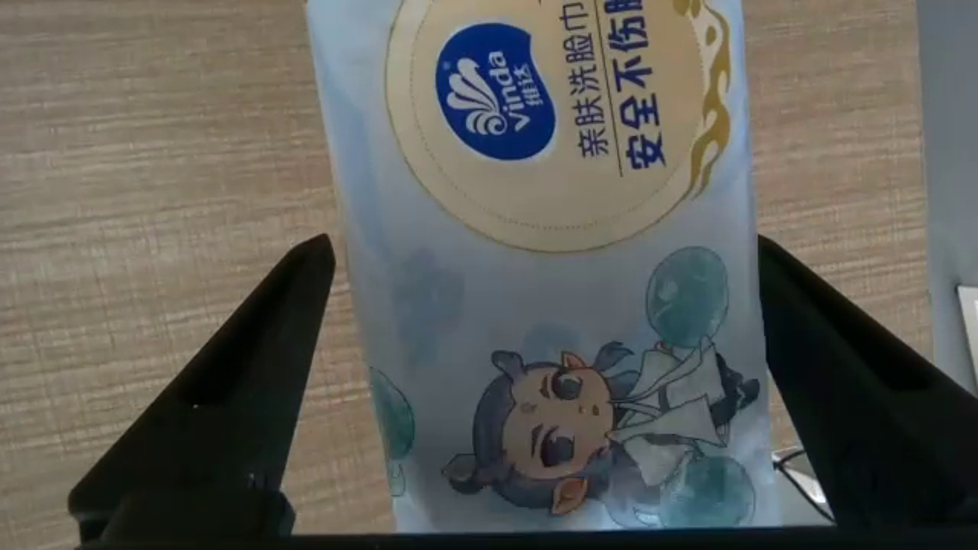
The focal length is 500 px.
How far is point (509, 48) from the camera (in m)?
0.085
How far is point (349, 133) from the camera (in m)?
0.087
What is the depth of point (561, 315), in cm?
8.8
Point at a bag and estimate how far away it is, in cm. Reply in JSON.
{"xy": [538, 121], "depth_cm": 8.6}
